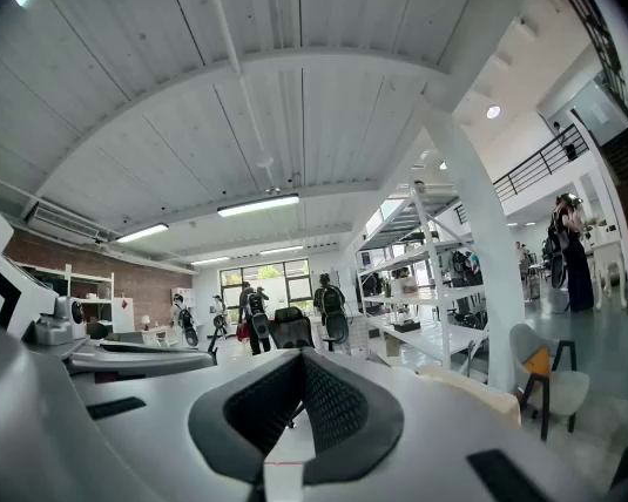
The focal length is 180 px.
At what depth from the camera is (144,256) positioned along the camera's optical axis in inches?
150.07

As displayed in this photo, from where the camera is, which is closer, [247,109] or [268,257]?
[247,109]

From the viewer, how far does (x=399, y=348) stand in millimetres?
2124

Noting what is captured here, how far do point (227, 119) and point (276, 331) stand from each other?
2252mm

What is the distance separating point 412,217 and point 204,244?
462.8 cm

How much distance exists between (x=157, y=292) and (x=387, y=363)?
588.6 centimetres

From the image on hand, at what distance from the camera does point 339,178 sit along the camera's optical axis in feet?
8.84

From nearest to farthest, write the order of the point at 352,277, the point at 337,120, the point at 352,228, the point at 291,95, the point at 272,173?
1. the point at 291,95
2. the point at 337,120
3. the point at 272,173
4. the point at 352,228
5. the point at 352,277

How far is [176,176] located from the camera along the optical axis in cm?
186.4

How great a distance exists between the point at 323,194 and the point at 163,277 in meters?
5.30

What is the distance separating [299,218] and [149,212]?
2941 millimetres

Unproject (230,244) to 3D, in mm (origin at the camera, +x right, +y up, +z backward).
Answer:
(-2163, 184, -4339)

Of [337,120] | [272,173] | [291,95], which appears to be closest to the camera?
[291,95]

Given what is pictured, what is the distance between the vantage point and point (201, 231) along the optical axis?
3.51 meters

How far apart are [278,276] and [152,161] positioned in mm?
3934

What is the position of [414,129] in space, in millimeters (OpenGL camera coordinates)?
(1109, 1332, -1616)

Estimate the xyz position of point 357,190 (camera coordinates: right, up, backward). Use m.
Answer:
(0.697, 0.968, -2.755)

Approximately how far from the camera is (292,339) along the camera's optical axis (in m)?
1.85

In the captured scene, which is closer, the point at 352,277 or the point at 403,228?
the point at 403,228

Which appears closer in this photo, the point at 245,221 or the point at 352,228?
the point at 245,221

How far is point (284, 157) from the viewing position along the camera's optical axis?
6.813ft

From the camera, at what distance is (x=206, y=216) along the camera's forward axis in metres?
2.60

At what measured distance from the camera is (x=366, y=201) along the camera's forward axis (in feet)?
11.07
